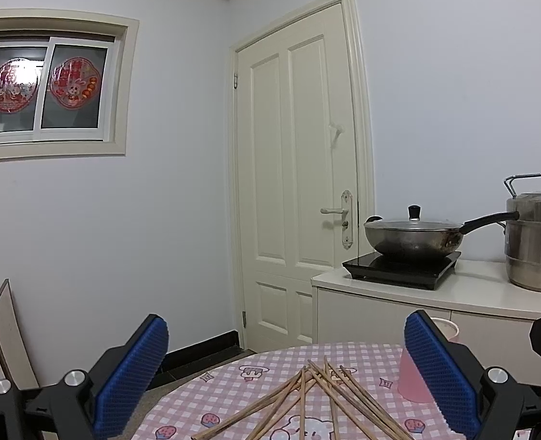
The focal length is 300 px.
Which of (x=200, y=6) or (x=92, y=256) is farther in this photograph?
(x=200, y=6)

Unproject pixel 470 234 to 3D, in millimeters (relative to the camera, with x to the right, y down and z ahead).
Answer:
(724, 49, 906)

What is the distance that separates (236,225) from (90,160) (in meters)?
0.97

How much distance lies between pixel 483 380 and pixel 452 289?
694 millimetres

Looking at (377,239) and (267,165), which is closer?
(377,239)

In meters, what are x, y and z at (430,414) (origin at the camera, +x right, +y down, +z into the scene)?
(0.214, 0.264, 0.297)

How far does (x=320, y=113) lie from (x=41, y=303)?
1685 millimetres

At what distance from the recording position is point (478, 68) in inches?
31.52

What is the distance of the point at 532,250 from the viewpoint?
0.51 metres

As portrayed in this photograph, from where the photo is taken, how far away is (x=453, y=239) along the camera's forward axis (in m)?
0.69

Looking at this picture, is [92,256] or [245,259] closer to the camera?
[92,256]

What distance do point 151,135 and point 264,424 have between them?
1591 mm

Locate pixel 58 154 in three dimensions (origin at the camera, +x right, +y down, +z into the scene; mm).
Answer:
(-1082, -340, 1213)

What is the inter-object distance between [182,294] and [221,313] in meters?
0.33

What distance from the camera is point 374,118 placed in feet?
3.79

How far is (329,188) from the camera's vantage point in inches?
53.26

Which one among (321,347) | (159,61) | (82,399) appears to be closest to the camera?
(82,399)

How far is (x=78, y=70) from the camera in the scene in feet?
4.22

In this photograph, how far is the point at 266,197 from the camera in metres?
1.66

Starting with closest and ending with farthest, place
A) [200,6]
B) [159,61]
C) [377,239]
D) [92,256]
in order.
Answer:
[377,239]
[92,256]
[159,61]
[200,6]

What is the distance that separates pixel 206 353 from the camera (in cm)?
177.7

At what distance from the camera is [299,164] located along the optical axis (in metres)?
1.48

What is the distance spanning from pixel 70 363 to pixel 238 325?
3.727ft
